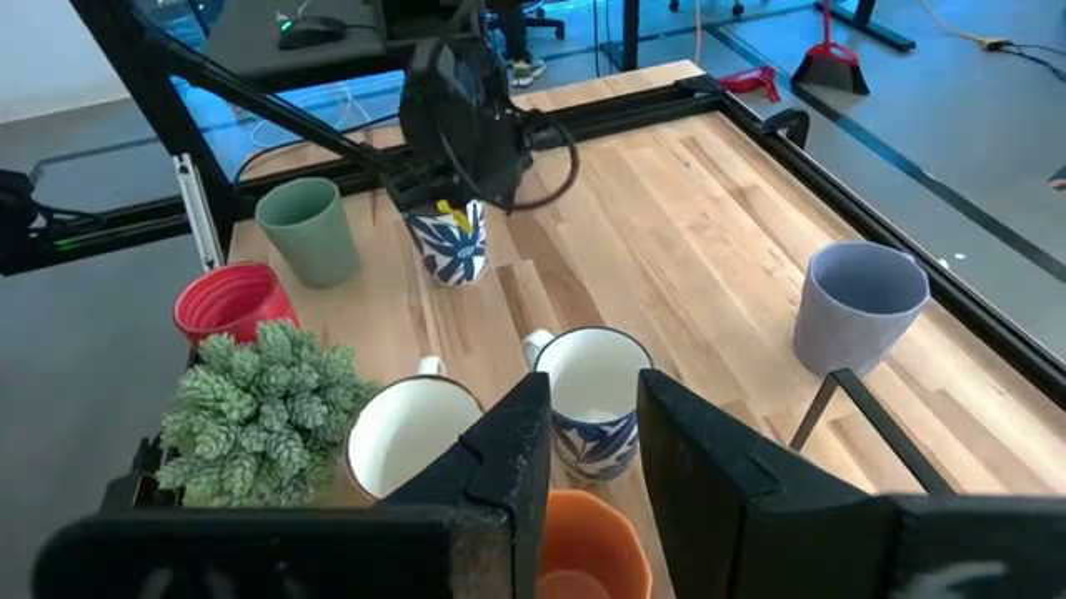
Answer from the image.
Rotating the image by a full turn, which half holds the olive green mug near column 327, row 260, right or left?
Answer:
left
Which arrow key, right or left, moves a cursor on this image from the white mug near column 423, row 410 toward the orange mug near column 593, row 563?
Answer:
right
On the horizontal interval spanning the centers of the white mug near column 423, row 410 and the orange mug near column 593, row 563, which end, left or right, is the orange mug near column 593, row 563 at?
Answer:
right
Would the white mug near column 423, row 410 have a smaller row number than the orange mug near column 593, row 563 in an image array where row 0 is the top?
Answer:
yes
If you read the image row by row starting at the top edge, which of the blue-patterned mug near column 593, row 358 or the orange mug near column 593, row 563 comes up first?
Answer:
the blue-patterned mug
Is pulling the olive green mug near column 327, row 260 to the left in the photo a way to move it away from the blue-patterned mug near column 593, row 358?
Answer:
yes
